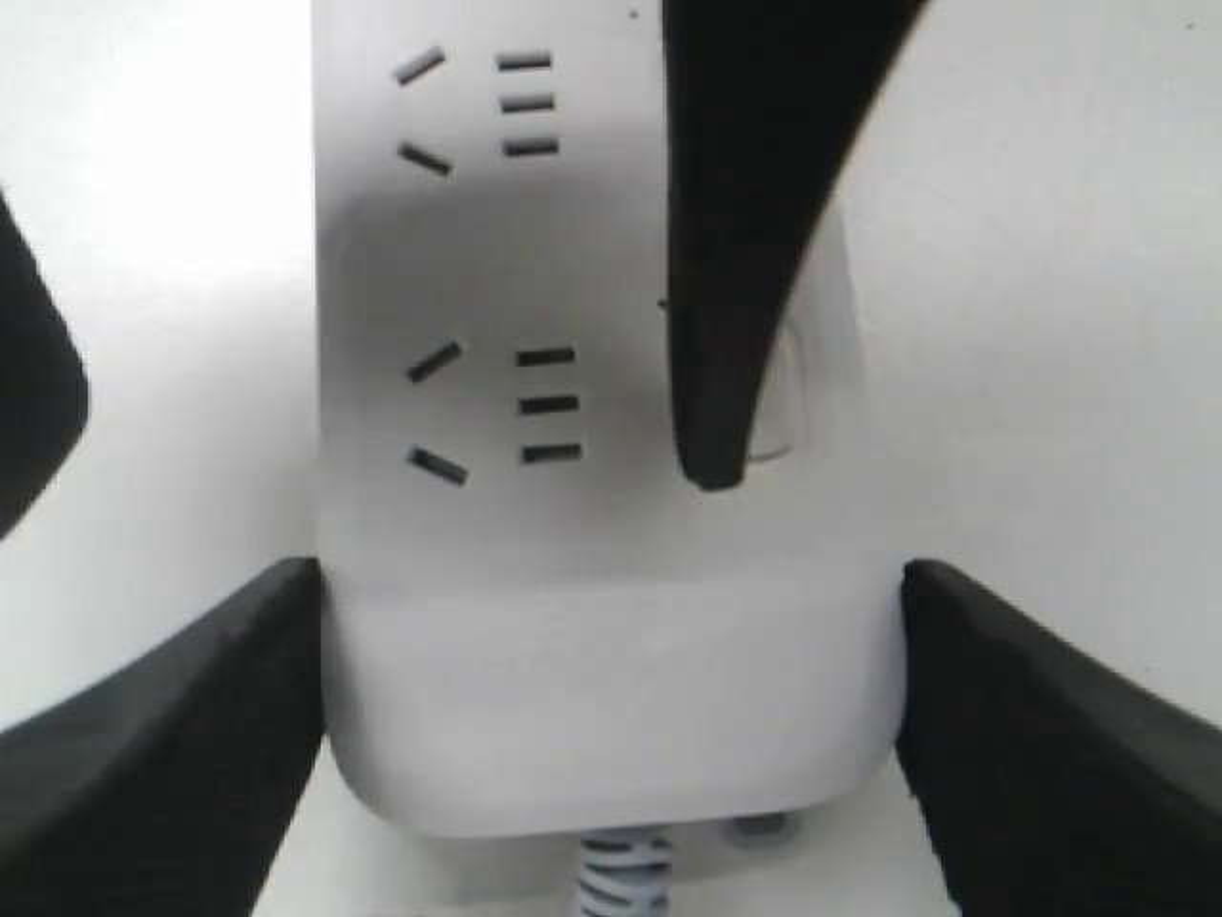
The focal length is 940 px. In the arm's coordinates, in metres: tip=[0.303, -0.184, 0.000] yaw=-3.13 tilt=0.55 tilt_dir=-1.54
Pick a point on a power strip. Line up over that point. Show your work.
Power strip: pixel (611, 652)
Spot straight below the gripper: (620, 666)
Error right in the image ~ -0.001 m
Error up in the image ~ 0.002 m
Image right, in the arm's axes = (cos(yaw), sin(yaw)) = (cos(-3.13), sin(-3.13)) = (-1.000, -0.012)
Image up, in the arm's axes = (-sin(yaw), cos(yaw)) = (0.012, -1.000)
Move = error right * image right + error up * image up = -0.001 * (-1.000, -0.012) + 0.002 * (0.012, -1.000) = (0.001, -0.002) m
Goal = tip + move = (0.303, -0.184) + (0.001, -0.002) = (0.304, -0.186) m
Length of the move = sqrt(0.001**2 + (-0.002)**2) = 0.002 m
Lined up already (within 0.02 m)? 0.002 < 0.02, so yes
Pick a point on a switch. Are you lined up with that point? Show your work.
Switch: pixel (787, 409)
Spot straight below the gripper: (620, 666)
Error right in the image ~ 0.020 m
Error up in the image ~ 0.031 m
Image right, in the arm's axes = (cos(yaw), sin(yaw)) = (cos(-3.13), sin(-3.13)) = (-1.000, -0.012)
Image up, in the arm's axes = (-sin(yaw), cos(yaw)) = (0.012, -1.000)
Move = error right * image right + error up * image up = 0.020 * (-1.000, -0.012) + 0.031 * (0.012, -1.000) = (-0.020, -0.031) m
Goal = tip + move = (0.303, -0.184) + (-0.020, -0.031) = (0.283, -0.215) m
Length of the move = sqrt((-0.020)**2 + (-0.031)**2) = 0.037 m
Lined up (within 0.02 m)? 0.037 >= 0.02, so no
